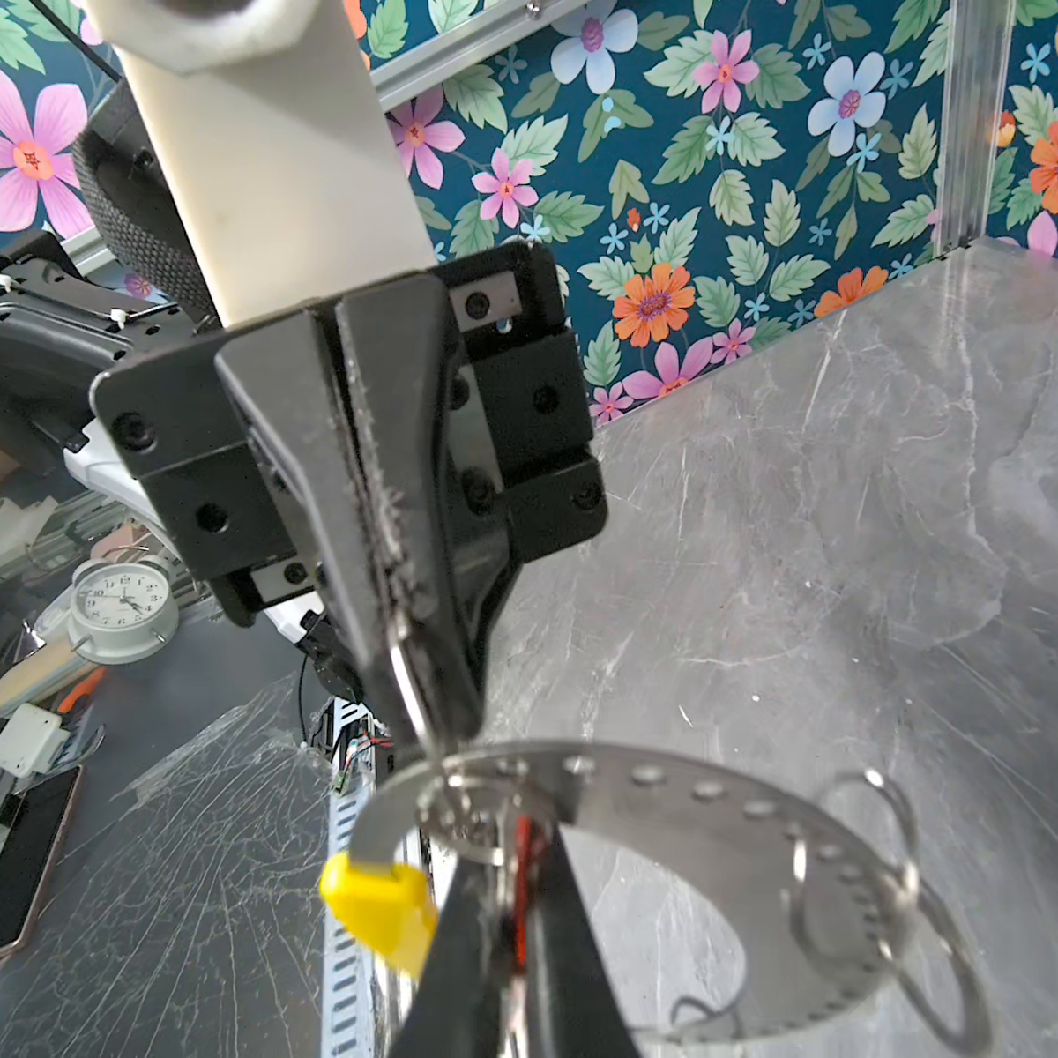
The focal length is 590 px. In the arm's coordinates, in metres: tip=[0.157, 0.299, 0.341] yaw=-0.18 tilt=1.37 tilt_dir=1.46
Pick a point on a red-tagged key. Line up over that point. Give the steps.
Red-tagged key: pixel (524, 852)
Spot straight below the gripper: (502, 849)
Error right in the picture ≈ 0.010 m
Error up in the picture ≈ -0.008 m
Picture right, in the arm's axes = (cos(yaw), sin(yaw)) = (cos(-0.18), sin(-0.18)) = (0.984, -0.179)
Picture up, in the arm's axes = (-sin(yaw), cos(yaw)) = (0.179, 0.984)
Move = error right × picture right + error up × picture up = 0.010 × (0.984, -0.179) + (-0.008) × (0.179, 0.984) = (0.008, -0.010) m
Target = tip + move = (0.157, 0.299) + (0.008, -0.010) = (0.165, 0.289) m
Distance to move = √(0.008² + (-0.010)²) = 0.013 m
Lined up already (within 0.02 m)? 0.013 < 0.02, so yes
